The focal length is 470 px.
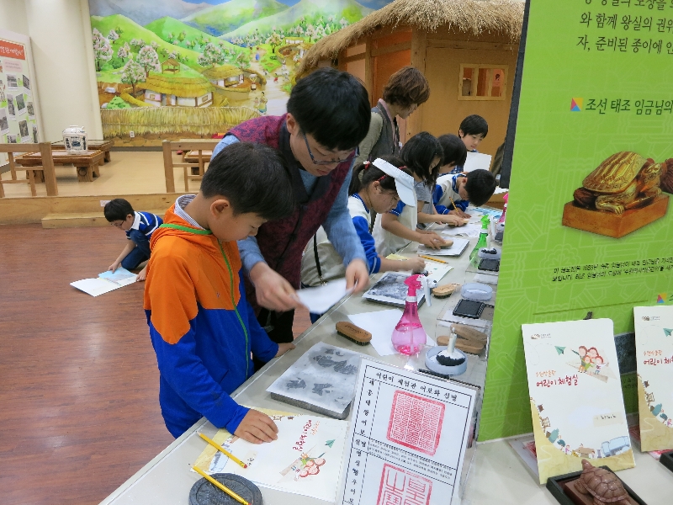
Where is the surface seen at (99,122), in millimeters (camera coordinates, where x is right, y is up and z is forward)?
(-4406, 2418, 8820)

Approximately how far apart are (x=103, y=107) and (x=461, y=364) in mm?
9447

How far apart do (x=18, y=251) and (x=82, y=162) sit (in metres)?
2.17

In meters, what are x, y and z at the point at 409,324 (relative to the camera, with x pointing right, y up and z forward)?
(0.19, -0.19, 1.24)

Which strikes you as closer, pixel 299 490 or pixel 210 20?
pixel 299 490

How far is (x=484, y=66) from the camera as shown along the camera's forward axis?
5.29m

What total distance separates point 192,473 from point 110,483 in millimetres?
1165

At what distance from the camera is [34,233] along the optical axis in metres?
4.96

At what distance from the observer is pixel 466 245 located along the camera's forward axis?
7.63 feet

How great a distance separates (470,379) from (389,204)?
1.04 meters

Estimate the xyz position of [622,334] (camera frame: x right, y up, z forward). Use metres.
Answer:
(0.54, -0.16, 0.90)

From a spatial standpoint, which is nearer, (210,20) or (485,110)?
(485,110)

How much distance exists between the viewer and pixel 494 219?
109 inches

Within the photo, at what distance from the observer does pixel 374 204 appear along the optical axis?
2.04 m

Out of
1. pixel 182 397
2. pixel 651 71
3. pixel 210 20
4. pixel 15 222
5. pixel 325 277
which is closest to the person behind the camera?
pixel 651 71

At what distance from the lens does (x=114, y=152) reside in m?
9.08

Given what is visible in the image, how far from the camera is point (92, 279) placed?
3.70 m

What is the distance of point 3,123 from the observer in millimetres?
6398

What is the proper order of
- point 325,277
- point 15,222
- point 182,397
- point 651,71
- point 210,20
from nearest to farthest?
1. point 651,71
2. point 182,397
3. point 325,277
4. point 15,222
5. point 210,20

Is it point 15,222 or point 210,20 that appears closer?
point 15,222

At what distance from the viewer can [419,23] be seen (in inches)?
183

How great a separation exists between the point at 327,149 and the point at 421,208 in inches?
72.0

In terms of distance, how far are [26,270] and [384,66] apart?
4991 millimetres
